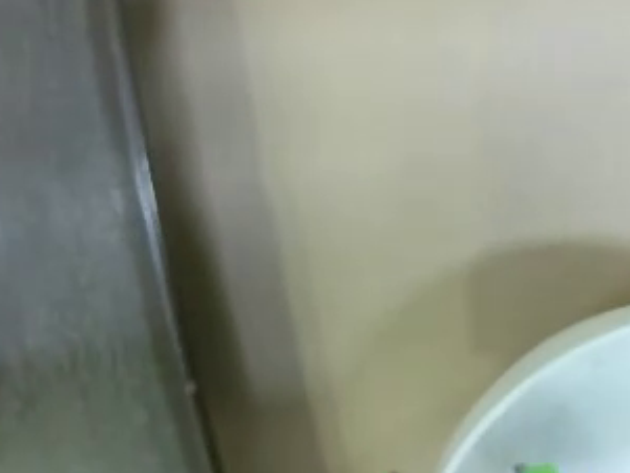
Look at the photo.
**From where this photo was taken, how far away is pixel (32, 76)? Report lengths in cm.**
16 centimetres

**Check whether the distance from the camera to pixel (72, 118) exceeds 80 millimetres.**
yes

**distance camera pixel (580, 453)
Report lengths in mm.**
157 millimetres

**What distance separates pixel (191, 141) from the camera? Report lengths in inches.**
7 inches

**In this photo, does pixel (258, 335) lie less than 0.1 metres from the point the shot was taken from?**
no

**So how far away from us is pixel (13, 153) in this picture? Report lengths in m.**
0.17 metres

